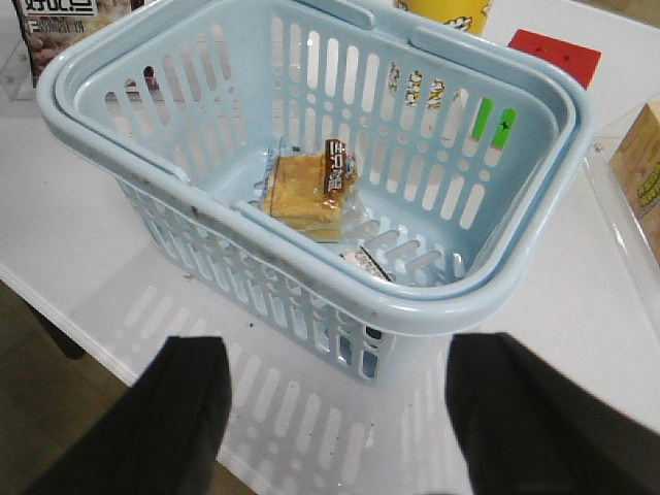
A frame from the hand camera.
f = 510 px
**Question:** What's the range from the camera to the point at (x=504, y=61)? Reply in plain English.
**Answer:** Its depth is about 13.5 in.

**Question:** distance from camera to the point at (x=257, y=452)? Reply in plain English.
**Answer:** Close to 14.4 in.

**Question:** Let me know the depth of the point at (x=187, y=151). Reply in plain English.
**Answer:** Looks like 17.8 in.

